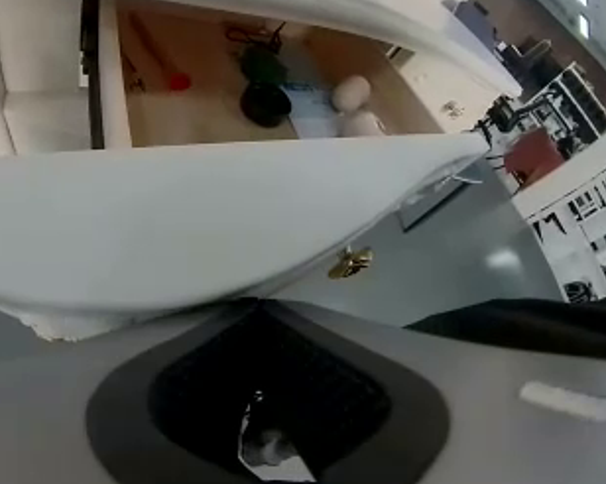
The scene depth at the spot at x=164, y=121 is 20 centimetres.
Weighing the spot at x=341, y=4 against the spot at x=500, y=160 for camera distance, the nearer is the spot at x=341, y=4.
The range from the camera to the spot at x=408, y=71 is 33 centimetres.
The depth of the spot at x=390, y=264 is 136 centimetres.
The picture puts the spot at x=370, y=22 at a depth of 19 centimetres.
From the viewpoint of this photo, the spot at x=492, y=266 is 196 centimetres away.
